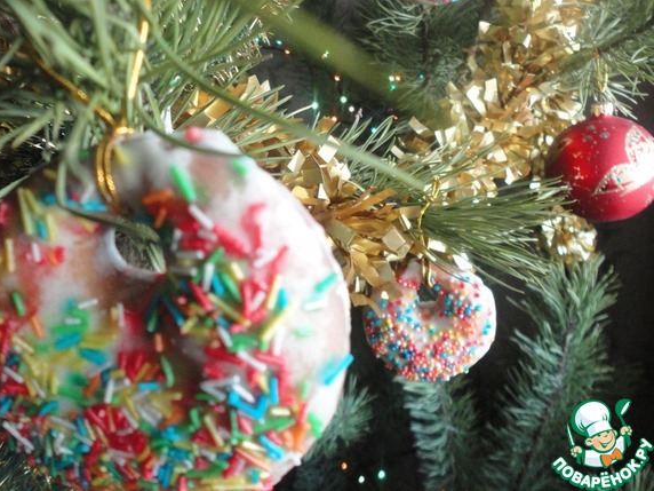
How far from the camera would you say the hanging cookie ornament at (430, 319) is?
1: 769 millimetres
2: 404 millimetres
2
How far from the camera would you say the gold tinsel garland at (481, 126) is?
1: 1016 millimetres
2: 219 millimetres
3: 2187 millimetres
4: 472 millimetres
4
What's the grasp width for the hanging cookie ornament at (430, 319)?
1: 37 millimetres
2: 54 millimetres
2
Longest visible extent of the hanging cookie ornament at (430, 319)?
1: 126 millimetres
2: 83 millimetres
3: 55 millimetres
2
